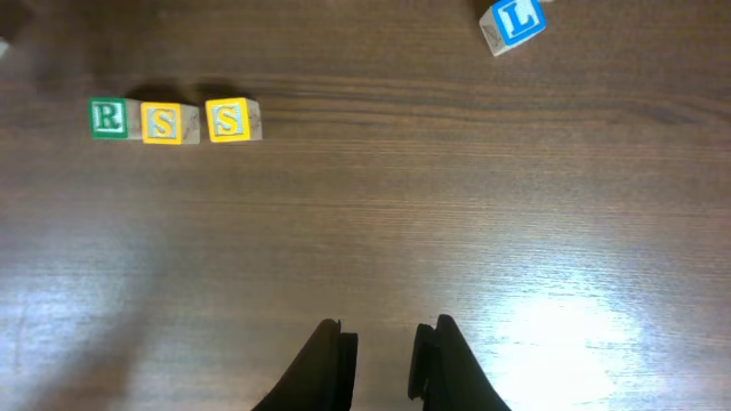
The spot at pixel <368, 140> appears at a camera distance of 12.0 inches.
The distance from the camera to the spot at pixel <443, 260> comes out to 12.5 inches.
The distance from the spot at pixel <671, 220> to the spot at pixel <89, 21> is 19.8 inches.
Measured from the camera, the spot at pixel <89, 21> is 11.7 inches away.
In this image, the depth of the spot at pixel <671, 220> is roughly 12.0 inches.
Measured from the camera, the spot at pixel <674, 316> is 12.5 inches away.
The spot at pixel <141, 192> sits 12.5 inches from the camera.
